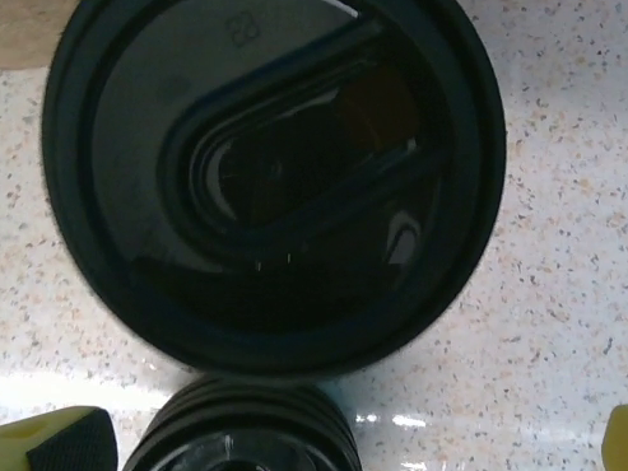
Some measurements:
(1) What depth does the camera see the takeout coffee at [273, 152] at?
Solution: Roughly 85 millimeters from the viewpoint.
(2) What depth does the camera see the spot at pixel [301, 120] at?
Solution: Roughly 84 millimeters from the viewpoint.
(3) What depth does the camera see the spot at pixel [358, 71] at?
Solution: Roughly 82 millimeters from the viewpoint.
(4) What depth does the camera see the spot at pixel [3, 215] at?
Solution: Roughly 212 millimeters from the viewpoint.
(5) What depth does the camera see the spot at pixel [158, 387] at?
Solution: Roughly 220 millimeters from the viewpoint.
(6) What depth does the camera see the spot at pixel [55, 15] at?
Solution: Roughly 125 millimeters from the viewpoint.
